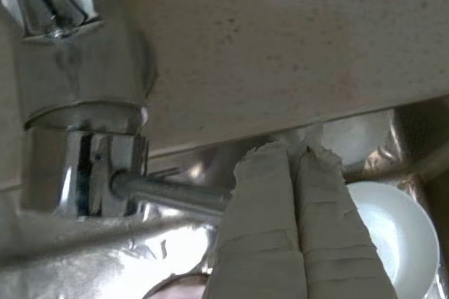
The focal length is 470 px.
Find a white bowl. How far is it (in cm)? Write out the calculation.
Position in the image: (394, 216)
Opposite edges: (379, 183), (428, 289)
Size in pixels = √((428 - 379)² + (289 - 183)²) = 117 px
Actual size ≈ 10.2 cm
Distance = focal length × actual size / size in pixels = 470 × 10.2 / 117 = 41.0 cm
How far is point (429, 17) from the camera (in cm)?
24.2
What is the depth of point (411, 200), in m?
0.394
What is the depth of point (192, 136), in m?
0.229
